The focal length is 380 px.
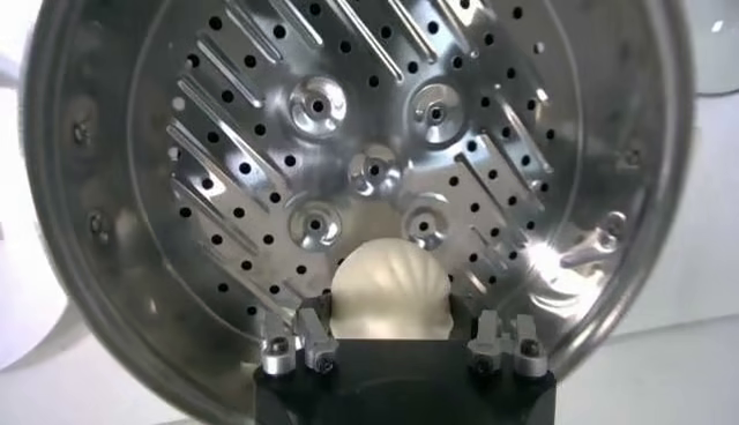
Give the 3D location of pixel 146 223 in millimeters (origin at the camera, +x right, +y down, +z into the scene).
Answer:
(-133, 5, 220)

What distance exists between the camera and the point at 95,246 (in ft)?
0.573

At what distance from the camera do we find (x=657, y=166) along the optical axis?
0.657 ft

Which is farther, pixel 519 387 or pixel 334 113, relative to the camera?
pixel 334 113

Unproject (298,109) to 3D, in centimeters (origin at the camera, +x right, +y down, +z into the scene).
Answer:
(-4.4, -6.2, 22.2)

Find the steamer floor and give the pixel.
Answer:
(232, 139)

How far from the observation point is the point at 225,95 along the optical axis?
214 millimetres

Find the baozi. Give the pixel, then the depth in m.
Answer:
(389,283), 0.218 m

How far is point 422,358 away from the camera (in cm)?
15.1

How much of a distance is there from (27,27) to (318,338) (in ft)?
0.509

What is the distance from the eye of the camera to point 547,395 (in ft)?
0.441

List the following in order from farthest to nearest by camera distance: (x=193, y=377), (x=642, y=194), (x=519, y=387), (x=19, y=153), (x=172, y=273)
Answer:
(x=172, y=273) > (x=642, y=194) > (x=193, y=377) > (x=19, y=153) > (x=519, y=387)

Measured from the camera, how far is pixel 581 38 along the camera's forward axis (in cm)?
22.0

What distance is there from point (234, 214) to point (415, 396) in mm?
161

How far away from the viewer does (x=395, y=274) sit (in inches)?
8.65

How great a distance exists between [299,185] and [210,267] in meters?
0.079

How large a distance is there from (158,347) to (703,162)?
22.98 inches

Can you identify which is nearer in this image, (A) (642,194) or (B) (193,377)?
(B) (193,377)

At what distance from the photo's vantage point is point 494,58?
22.9 cm
